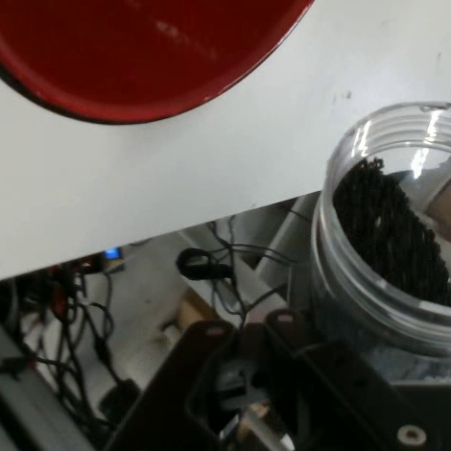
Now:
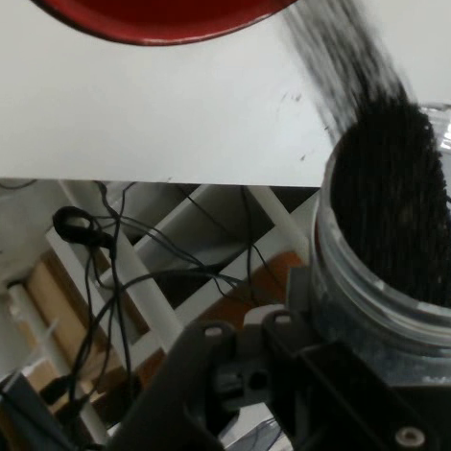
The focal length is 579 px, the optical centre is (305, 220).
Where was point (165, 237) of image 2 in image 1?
[280, 254]
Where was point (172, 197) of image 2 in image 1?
[278, 214]
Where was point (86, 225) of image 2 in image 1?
[205, 262]
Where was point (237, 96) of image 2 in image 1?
[289, 114]
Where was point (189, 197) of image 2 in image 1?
[292, 210]
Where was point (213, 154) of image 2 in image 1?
[285, 171]
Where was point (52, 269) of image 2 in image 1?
[194, 305]
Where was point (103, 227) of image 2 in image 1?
[219, 260]
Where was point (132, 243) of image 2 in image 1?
[253, 267]
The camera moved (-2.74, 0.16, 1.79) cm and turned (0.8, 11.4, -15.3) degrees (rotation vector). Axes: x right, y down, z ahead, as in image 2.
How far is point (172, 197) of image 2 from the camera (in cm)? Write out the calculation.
Match in image 1: (278, 214)
Lens distortion: small
Without the rotation = (278, 214) rotated by (-0.8, -11.4, 15.3) degrees = (163, 199)
Disparity in x = 163 - 172 = -9 px, too small to triangulate
Depth by eye ≈ 150.6 cm
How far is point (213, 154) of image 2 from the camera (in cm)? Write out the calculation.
Match in image 1: (285, 171)
Lens distortion: small
Without the rotation = (285, 171) rotated by (-0.8, -11.4, 15.3) degrees = (182, 159)
Disparity in x = 182 - 213 = -31 px
Pixels from centre = 182 - 305 = -123 px
Depth = (focal length × move right - pixels from centre × move ahead) / disparity = (579 × (-2.74) - (-123) × 1.79) / (-31) = (-1586.46 - (-220.17)) / (-31) = -1366.29 / (-31) = 44.1 cm
